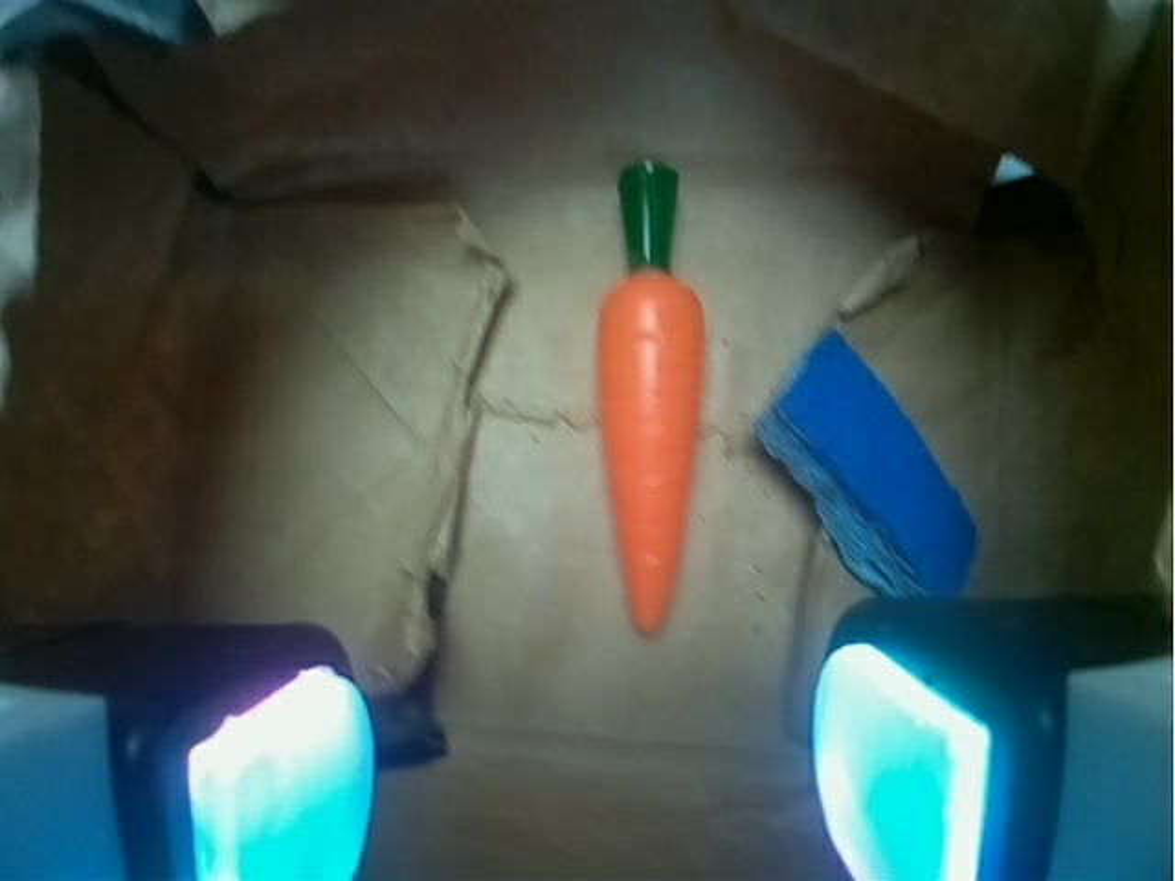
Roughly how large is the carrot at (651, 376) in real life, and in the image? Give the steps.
Real size ≈ 13.0 cm
Edge pixels: (651, 160), (651, 634)
Size in the image = 634 - 160 = 474 px
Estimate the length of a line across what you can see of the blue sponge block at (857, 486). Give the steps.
Real size ≈ 3.2 cm
Edge pixels: (818, 514), (923, 441)
Size in the image = √((923 - 818)² + (514 - 441)²) = 128 px
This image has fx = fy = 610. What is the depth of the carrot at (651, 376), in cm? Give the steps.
Depth = focal length · real size / size in the image = 610 · 13.0 / 474 = 16.7 cm
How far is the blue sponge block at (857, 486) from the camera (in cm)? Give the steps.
Depth = focal length · real size / size in the image = 610 · 3.2 / 128 = 15.2 cm
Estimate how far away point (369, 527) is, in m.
0.18
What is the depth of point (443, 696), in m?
0.17
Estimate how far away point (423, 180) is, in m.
0.19
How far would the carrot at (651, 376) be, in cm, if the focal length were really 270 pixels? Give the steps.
Depth = focal length · real size / size in the image = 270 · 13.0 / 474 = 7.4 cm
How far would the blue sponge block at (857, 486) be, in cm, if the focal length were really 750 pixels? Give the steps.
Depth = focal length · real size / size in the image = 750 · 3.2 / 128 = 18.8 cm
